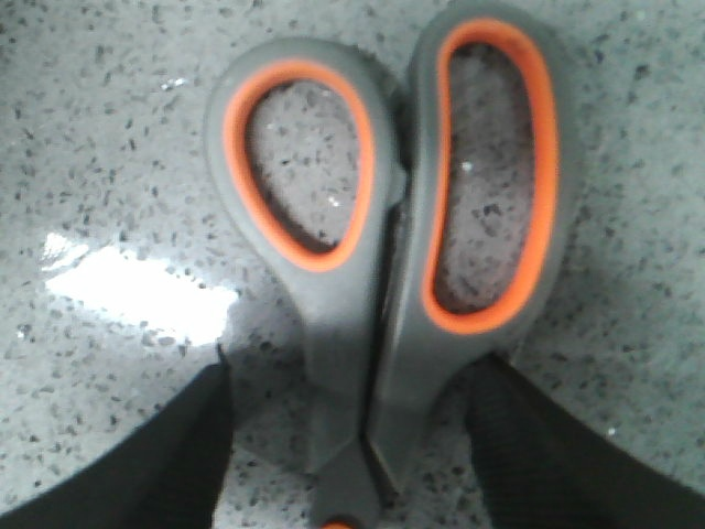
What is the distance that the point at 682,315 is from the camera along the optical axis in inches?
4.94

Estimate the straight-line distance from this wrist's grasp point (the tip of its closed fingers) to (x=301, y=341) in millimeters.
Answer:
19

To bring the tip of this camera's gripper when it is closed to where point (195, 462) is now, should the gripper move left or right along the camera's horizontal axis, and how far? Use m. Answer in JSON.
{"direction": "left", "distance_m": 0.027}

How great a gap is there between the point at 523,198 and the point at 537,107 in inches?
0.78

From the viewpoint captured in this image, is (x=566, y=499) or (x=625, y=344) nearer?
(x=566, y=499)

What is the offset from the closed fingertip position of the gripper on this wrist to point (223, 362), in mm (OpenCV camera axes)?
(-31, -7, 7)

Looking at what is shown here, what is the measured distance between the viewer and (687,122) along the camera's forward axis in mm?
122

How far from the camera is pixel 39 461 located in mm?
127

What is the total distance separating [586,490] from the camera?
0.221 feet

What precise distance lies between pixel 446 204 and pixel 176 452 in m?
0.074

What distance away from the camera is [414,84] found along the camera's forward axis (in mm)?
114

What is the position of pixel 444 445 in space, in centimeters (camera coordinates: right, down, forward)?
(2.1, 4.5, 12.7)

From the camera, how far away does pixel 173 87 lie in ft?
0.397

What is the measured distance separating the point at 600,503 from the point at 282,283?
0.072 metres

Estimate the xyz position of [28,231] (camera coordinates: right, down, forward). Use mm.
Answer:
(-74, -5, 123)

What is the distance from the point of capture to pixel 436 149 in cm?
11.3

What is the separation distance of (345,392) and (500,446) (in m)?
0.034

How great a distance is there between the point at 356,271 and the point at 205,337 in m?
0.040

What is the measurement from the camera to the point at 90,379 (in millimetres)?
126

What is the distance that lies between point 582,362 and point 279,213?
7.8 cm

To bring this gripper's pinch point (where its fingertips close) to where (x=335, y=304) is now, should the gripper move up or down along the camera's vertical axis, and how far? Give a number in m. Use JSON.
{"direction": "up", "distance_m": 0.021}

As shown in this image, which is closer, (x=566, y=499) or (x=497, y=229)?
(x=566, y=499)

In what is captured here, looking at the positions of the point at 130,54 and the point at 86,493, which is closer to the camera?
the point at 86,493

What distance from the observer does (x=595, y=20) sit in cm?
12.1

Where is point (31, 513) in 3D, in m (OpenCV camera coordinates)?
(-0.039, 0.031, 0.065)
